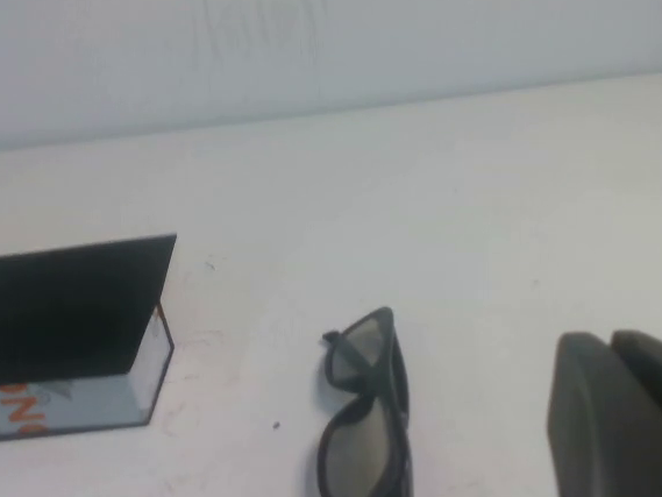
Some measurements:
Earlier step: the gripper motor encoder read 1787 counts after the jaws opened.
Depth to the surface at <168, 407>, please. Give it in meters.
The depth is 0.374 m.

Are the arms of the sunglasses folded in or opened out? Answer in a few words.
Folded in

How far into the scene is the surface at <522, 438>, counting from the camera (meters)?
I'd say 0.327 m.

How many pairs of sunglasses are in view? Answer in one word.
One

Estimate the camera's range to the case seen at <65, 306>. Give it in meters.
Looks like 0.403 m.

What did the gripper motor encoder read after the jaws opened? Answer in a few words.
1787 counts

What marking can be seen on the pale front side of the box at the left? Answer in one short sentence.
It has orange lettering on it.

